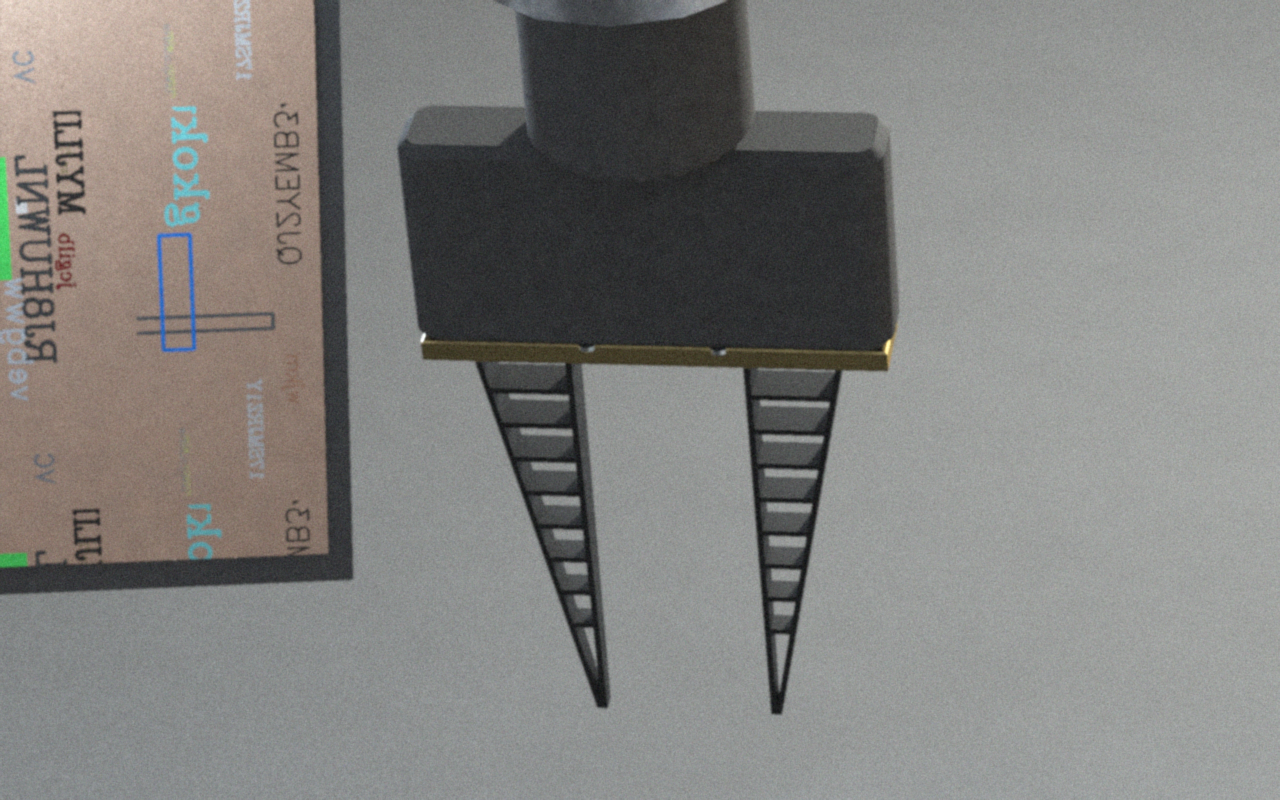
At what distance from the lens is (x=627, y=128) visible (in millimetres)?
1235

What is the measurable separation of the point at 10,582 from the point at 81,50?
20.7 cm

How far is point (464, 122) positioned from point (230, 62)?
1.613ft

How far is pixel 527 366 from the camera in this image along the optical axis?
4.329 feet

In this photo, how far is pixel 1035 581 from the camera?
2.13 meters

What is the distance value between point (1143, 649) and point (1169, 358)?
0.957 ft

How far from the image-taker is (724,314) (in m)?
1.28

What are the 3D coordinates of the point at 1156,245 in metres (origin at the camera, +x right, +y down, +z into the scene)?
(0.250, -0.075, 2.456)

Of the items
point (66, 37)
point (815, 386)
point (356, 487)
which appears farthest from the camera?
point (356, 487)

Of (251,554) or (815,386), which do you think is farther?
(251,554)

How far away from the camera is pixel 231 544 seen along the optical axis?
6.015 feet

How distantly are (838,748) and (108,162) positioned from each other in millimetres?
412

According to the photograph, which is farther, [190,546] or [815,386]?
[190,546]

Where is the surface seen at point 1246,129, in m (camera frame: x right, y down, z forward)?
(0.310, -0.138, 2.594)

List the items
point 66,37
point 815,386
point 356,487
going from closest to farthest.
point 815,386 → point 66,37 → point 356,487

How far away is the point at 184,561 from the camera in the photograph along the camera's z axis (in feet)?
6.02

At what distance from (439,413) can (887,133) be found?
1031 millimetres

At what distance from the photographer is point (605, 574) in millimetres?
2133

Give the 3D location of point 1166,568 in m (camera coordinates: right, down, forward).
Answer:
(0.222, 0.071, 2.140)

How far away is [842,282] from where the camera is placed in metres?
1.27

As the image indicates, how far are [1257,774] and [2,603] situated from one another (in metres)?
0.53

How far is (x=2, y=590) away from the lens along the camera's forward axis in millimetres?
1833

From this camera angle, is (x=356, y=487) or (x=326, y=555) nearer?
(x=326, y=555)
